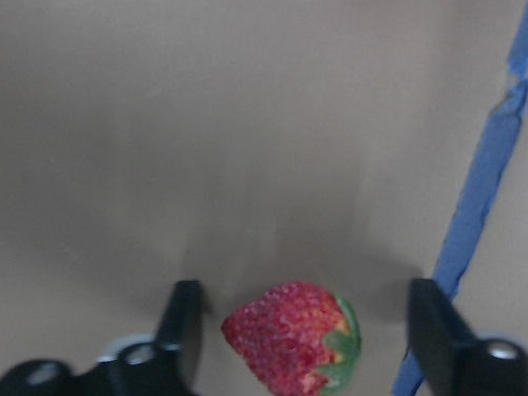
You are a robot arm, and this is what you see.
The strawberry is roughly 0.031 metres across.
